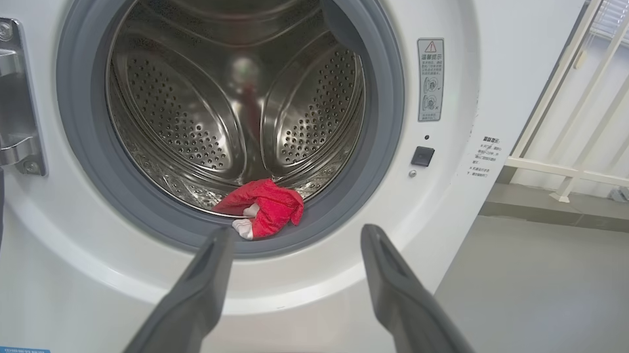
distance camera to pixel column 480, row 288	37.3 in
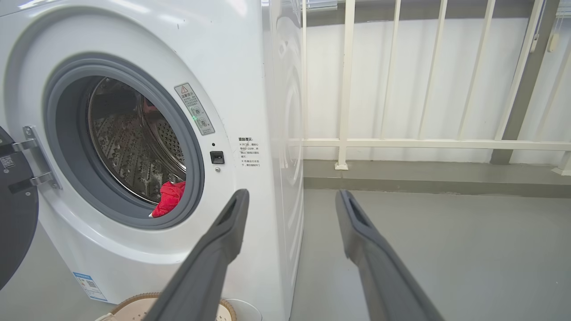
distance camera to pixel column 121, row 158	26.2 in
